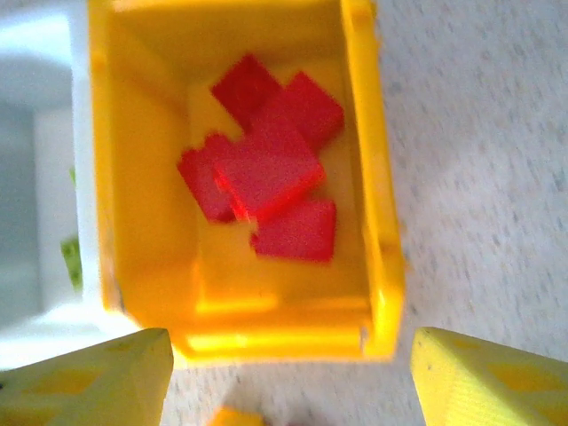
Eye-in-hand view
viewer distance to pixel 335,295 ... 20cm
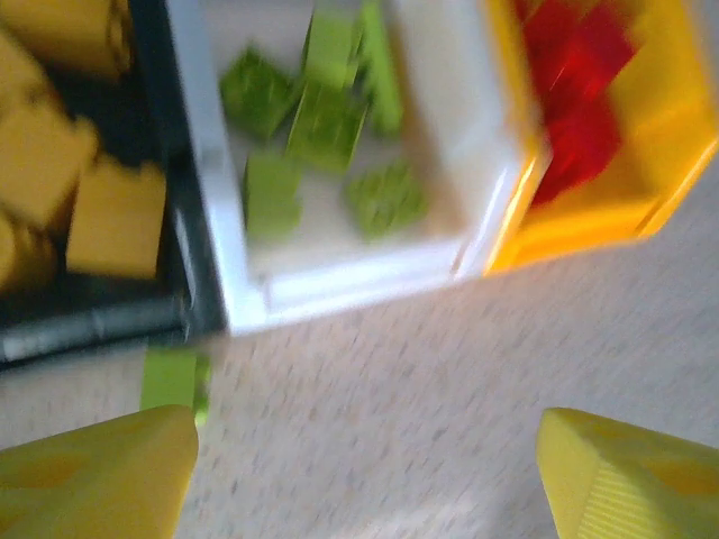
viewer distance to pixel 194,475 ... 20cm
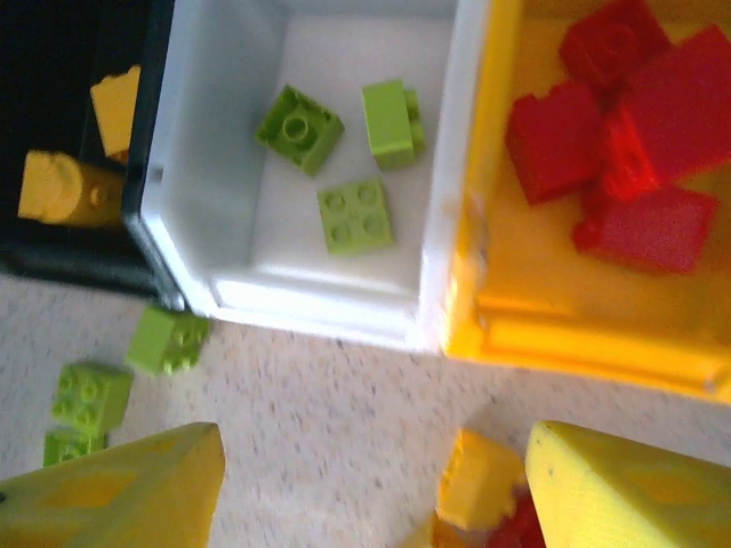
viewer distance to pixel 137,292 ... 22cm
